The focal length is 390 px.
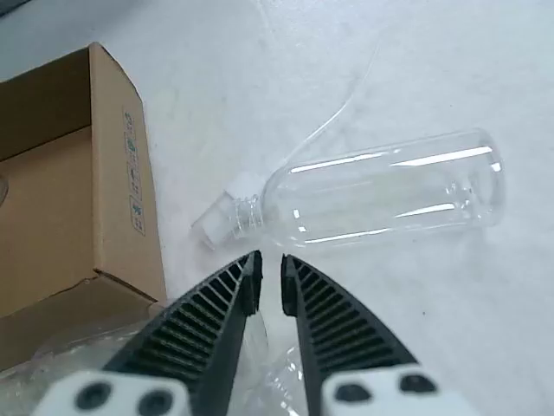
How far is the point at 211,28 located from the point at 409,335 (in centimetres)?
25.2

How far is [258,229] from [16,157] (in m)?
0.189

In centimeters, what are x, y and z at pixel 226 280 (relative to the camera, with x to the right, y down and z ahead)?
(-1.8, 2.2, 12.2)

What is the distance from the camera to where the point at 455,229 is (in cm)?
18.5

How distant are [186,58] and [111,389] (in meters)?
0.258

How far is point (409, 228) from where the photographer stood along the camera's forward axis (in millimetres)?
189

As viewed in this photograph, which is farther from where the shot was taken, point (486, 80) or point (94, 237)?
point (486, 80)

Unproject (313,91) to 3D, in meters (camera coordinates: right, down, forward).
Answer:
(0.018, -0.073, 0.243)

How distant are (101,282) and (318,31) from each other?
21.1cm

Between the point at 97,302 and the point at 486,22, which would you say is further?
the point at 486,22

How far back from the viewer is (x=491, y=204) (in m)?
0.187

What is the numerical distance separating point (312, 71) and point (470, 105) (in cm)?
9.6

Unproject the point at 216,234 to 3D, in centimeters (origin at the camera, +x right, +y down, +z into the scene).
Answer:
(-3.6, 1.4, 20.4)

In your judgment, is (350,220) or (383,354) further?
(350,220)

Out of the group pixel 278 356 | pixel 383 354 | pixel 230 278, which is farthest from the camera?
pixel 278 356

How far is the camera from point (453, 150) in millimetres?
203

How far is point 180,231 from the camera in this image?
214 millimetres

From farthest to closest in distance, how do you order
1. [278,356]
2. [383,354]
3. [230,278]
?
[278,356]
[230,278]
[383,354]

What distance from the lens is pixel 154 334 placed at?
9.2cm

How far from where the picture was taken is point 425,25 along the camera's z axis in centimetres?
24.9

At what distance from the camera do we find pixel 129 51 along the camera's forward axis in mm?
303

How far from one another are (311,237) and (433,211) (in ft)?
0.199

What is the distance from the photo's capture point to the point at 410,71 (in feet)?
0.767
